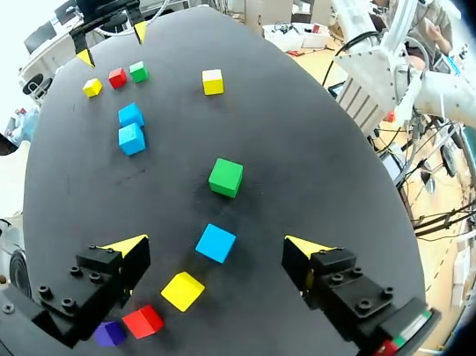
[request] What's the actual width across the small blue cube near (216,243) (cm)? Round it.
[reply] 3 cm.
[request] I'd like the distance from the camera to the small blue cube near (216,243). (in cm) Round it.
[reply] 17 cm.
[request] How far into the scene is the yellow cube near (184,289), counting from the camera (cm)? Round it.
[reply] 15 cm.
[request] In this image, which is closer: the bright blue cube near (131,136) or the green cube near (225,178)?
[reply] The green cube.
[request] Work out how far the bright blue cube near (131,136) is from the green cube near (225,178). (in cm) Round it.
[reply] 14 cm.
